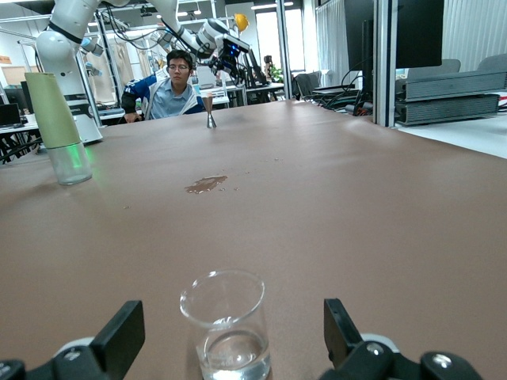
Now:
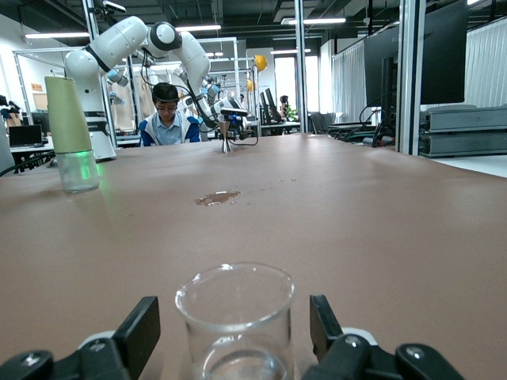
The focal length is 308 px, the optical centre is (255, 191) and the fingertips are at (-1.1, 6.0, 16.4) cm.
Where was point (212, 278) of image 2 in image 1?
[205, 283]
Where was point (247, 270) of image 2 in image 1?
[230, 275]
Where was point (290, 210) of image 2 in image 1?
[273, 195]
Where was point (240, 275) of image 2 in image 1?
[225, 279]
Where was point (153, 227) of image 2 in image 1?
[150, 220]
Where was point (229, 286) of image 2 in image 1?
[220, 287]
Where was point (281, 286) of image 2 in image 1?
[256, 287]
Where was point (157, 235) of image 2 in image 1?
[155, 228]
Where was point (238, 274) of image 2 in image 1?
[224, 278]
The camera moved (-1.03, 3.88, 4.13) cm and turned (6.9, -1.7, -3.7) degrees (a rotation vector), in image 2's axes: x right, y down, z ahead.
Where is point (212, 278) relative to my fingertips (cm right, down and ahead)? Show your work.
Same point in image 1: (205, 283)
Lens distortion: small
Corrected for the turn = (205, 283) rotated by (-6.9, 1.7, 3.7) degrees = (205, 321)
Disparity in y = 321 - 278 = 43 px
Pixels from centre = 321 - 191 = 130 px
Depth = (focal length * move down - pixels from centre * move ahead) / disparity = (308 * 3.88 - 130 * 4.13) / 43 = (1195.04 - 536.9) / 43 = 658.14 / 43 = 15.3 cm
Right of the camera = (x - centre x) * depth / focal length = (212 - 255) * 15.3 / 308 = -2.1 cm
Down from the camera = (y - centre y) * depth / focal length = (278 - 191) * 15.3 / 308 = 4.3 cm
From the fingertips = (right, down, depth) - fingertips = (-2.1, 4.3, 15.3) - (-1.1, 6.0, 16.4) = (-1.0, -1.7, -1.1) cm
Between the fingers? maybe
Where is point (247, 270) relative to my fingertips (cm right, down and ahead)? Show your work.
Same point in image 1: (230, 275)
Lens distortion: small
Corrected for the turn = (230, 275) rotated by (-6.9, 1.7, 3.7) degrees = (232, 315)
Disparity in y = 315 - 270 = 45 px
Pixels from centre = 315 - 191 = 124 px
Depth = (focal length * move down - pixels from centre * move ahead) / disparity = (308 * 3.88 - 124 * 4.13) / 45 = (1195.04 - 512.12) / 45 = 682.92 / 45 = 15.2 cm
Right of the camera = (x - centre x) * depth / focal length = (247 - 255) * 15.2 / 308 = -0.4 cm
Down from the camera = (y - centre y) * depth / focal length = (270 - 191) * 15.2 / 308 = 3.9 cm
From the fingertips = (right, down, depth) - fingertips = (-0.4, 3.9, 15.2) - (-1.1, 6.0, 16.4) = (0.7, -2.1, -1.2) cm
Between the fingers? no
